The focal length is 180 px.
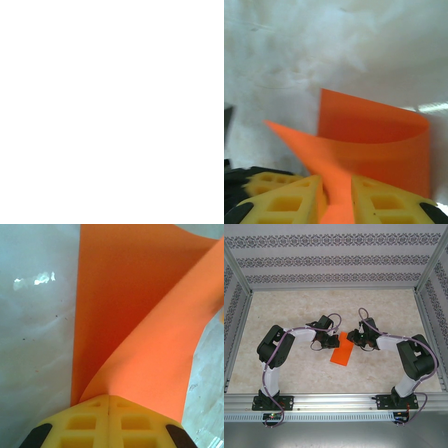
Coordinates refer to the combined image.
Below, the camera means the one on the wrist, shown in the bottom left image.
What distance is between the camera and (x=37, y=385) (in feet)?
0.224

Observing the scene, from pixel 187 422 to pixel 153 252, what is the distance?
15.1cm

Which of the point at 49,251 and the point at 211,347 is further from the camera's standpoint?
the point at 211,347

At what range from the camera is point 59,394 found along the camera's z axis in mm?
76

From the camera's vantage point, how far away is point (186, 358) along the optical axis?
133 mm

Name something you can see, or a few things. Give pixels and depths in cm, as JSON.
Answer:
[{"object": "paper", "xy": [148, 336], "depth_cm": 10.0}]

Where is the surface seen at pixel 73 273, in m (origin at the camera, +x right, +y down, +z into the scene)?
(-0.014, -0.022, 0.066)

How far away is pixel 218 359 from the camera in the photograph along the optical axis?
17.3cm

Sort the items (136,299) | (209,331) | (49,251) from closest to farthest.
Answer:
1. (49,251)
2. (136,299)
3. (209,331)

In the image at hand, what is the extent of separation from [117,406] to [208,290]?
101 millimetres

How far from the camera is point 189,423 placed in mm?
169

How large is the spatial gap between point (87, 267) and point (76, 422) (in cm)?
6.0

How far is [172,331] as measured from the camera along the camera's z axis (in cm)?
11.3

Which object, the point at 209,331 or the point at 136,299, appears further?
the point at 209,331

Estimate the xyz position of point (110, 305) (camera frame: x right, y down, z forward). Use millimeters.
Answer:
(-1, -13, 79)

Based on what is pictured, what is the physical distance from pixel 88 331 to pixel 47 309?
0.77 inches

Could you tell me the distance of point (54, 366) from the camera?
7.1cm

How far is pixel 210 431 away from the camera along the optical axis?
214mm
